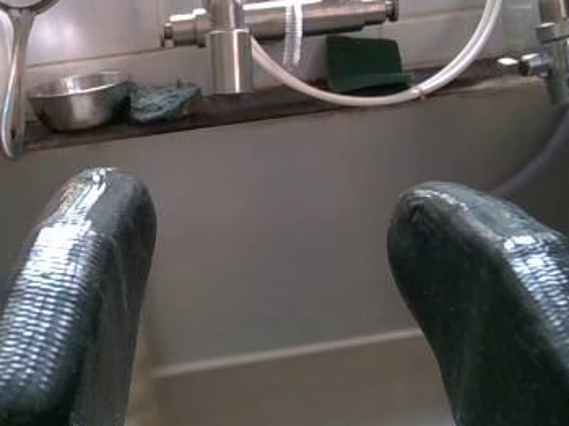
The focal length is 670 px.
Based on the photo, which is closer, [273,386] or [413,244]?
[413,244]

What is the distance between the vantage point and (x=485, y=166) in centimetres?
56.0

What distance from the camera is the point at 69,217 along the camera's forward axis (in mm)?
77

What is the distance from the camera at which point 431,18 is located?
556mm

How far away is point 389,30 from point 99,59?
24.7 cm

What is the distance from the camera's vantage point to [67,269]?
66 mm

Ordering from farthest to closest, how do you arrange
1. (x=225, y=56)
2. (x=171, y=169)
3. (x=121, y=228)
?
(x=171, y=169) > (x=225, y=56) > (x=121, y=228)

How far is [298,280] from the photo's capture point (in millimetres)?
573

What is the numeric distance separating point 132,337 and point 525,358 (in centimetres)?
4.8

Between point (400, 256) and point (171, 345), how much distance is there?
50.0 cm

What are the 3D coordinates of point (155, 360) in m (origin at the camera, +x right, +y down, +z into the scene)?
(-0.114, 0.128, 0.575)

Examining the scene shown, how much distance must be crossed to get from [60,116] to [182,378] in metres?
0.250

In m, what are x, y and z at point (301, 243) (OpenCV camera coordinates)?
(0.014, 0.024, 0.559)

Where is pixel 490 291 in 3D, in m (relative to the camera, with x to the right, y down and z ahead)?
(0.023, 0.009, 0.075)

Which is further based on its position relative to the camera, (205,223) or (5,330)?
(205,223)

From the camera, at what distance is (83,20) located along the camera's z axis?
0.519 meters

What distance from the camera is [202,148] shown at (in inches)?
20.15

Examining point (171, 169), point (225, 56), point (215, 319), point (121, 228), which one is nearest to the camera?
point (121, 228)

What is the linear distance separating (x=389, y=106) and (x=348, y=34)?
8.3 centimetres

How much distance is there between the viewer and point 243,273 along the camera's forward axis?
56.1 cm

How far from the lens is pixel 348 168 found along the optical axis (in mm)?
539

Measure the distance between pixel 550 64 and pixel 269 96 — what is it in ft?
0.689

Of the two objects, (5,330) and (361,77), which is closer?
(5,330)
